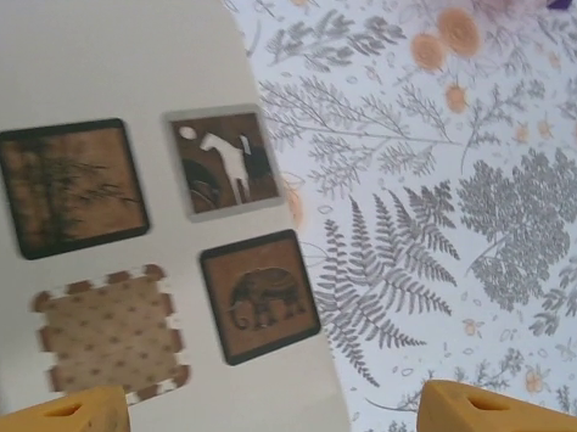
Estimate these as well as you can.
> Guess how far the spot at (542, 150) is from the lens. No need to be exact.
39 cm
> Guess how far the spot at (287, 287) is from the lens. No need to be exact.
17 cm
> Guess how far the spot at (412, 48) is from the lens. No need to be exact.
34 cm
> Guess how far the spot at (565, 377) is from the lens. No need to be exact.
35 cm
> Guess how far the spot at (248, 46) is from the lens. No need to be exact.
28 cm
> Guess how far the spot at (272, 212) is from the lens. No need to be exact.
17 cm
